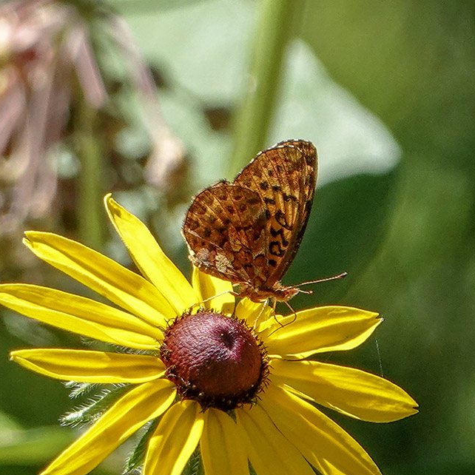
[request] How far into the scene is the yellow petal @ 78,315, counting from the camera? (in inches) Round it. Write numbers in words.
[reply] Eight inches
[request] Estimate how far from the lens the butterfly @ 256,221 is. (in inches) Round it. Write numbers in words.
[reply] Nine inches
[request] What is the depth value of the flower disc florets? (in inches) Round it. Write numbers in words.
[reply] Eight inches
